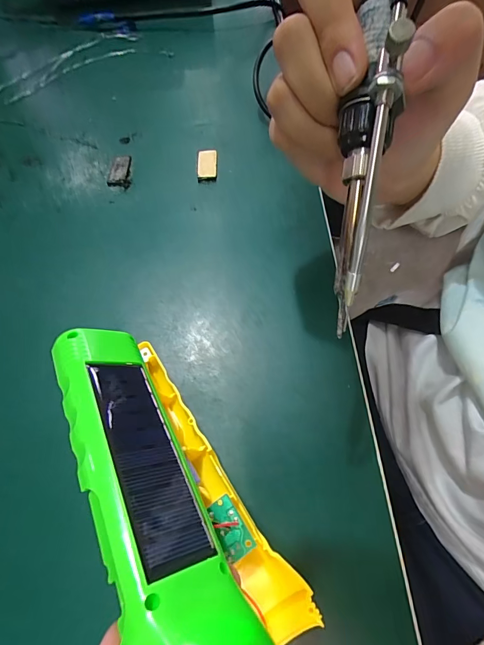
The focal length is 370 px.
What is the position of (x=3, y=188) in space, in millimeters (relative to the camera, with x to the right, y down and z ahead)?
(-195, -110, 298)

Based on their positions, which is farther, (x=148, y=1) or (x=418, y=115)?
(x=148, y=1)

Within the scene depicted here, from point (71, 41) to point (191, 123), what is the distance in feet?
0.606

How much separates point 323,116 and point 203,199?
0.518 ft

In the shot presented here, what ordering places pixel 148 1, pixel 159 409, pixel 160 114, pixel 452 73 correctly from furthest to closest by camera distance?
pixel 148 1 → pixel 160 114 → pixel 159 409 → pixel 452 73

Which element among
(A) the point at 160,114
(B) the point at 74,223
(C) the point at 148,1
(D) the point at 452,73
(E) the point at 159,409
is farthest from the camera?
(C) the point at 148,1

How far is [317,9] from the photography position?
0.129m

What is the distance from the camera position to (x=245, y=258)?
0.869 feet

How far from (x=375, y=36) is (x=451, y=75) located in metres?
0.031

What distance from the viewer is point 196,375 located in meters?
0.226

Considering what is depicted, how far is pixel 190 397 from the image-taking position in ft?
0.720

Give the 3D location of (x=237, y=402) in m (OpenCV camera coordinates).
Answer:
(-0.003, 0.048, 0.219)

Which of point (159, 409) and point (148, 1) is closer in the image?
point (159, 409)

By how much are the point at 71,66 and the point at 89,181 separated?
0.148m

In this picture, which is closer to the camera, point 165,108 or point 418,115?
point 418,115

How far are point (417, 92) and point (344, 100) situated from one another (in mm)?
25

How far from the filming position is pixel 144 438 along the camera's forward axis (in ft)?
0.501

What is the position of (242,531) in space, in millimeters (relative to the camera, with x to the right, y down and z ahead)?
(0, 94, 165)

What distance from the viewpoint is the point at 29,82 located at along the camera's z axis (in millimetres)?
352

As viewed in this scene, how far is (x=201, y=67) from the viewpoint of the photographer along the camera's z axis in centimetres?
35.6

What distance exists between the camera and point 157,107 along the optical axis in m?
0.336

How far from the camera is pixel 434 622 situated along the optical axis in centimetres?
27.2
